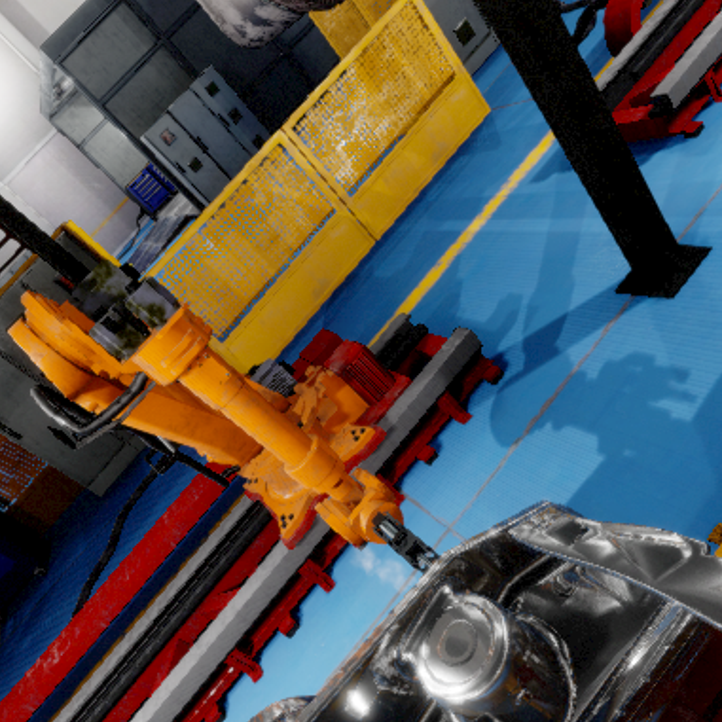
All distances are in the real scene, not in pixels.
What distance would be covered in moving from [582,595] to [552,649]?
0.18 metres

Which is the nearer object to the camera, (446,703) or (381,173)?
(446,703)

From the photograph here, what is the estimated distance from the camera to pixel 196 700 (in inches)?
134

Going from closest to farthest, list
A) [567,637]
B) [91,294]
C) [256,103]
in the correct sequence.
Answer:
1. [567,637]
2. [91,294]
3. [256,103]

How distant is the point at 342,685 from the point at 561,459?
6.35ft

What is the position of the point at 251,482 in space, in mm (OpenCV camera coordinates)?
(-728, 808, 3936)

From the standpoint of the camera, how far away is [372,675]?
152cm

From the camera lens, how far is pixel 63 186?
21.0 m

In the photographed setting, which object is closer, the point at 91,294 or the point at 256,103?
the point at 91,294

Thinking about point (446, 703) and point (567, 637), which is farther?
point (567, 637)

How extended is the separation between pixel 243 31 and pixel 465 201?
354 centimetres

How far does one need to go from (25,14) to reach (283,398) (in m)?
22.5

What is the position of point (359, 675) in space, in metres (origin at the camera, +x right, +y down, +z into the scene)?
(-0.01, 0.81, 1.52)

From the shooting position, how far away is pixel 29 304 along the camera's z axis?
2.01 m

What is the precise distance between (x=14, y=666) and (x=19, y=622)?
26.3 inches

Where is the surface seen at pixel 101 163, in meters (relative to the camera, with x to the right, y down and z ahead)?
(-8.42, -6.32, 19.71)

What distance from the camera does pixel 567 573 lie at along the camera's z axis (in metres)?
1.75

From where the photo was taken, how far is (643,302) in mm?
3456

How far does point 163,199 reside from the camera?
1995cm

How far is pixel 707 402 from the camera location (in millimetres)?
2777

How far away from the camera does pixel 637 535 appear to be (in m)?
1.53

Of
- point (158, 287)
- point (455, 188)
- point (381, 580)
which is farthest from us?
point (455, 188)

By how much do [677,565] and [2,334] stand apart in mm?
6591
